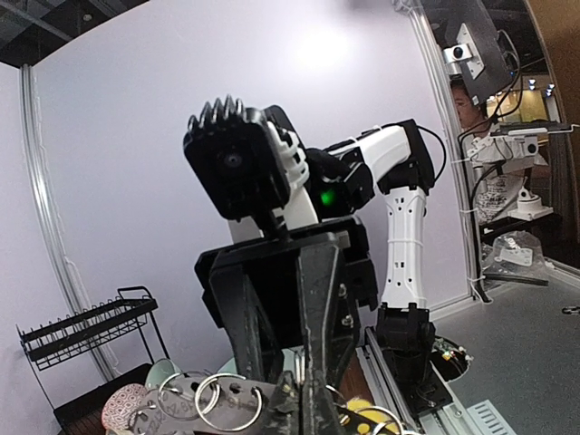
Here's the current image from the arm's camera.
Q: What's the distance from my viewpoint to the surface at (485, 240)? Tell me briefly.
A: Maybe 37.9 inches.
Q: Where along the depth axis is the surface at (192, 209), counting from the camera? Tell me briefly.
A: 25.3 inches, roughly.
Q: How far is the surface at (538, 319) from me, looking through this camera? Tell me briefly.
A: Somewhere near 18.3 inches.
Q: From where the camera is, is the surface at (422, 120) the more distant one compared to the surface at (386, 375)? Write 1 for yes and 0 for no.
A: 1
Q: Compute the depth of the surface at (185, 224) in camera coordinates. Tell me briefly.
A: Somewhere near 25.5 inches.
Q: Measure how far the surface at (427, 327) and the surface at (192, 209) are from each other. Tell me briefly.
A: ~20.5 inches
